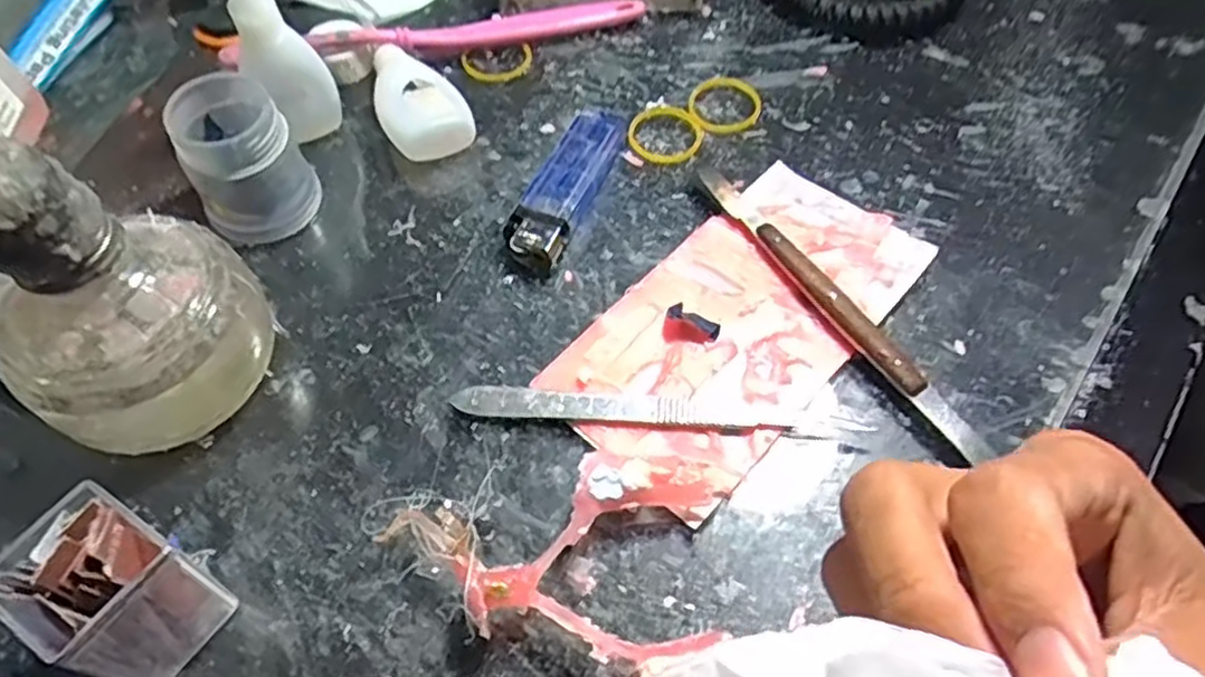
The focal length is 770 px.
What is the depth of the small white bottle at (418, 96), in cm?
33.4
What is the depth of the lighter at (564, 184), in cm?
31.1
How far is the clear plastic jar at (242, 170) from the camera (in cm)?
29.4
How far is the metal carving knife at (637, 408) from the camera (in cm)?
25.9
